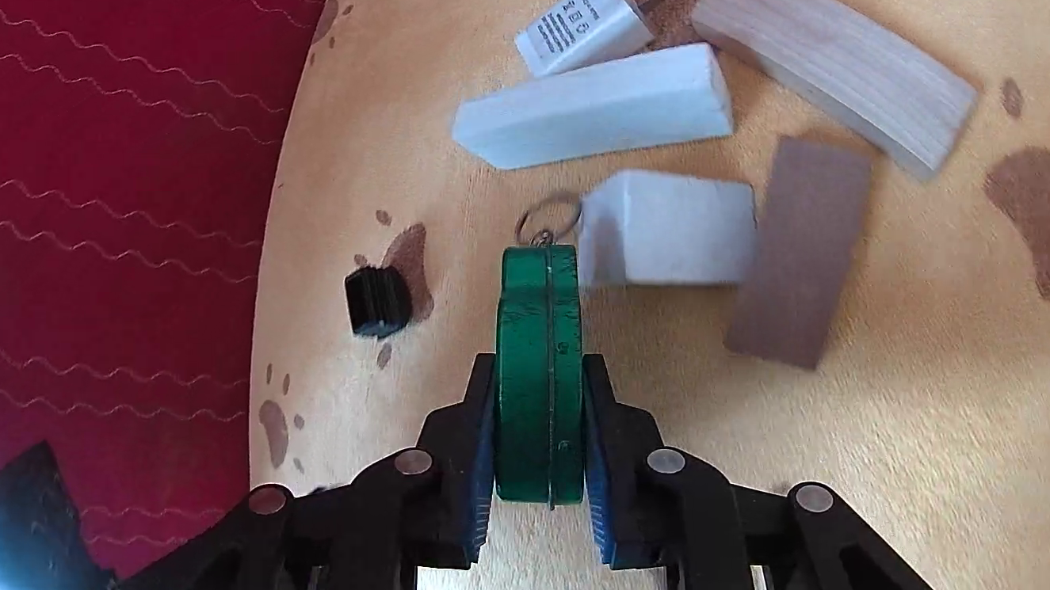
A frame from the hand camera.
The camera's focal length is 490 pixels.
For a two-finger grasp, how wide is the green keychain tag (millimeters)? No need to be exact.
19
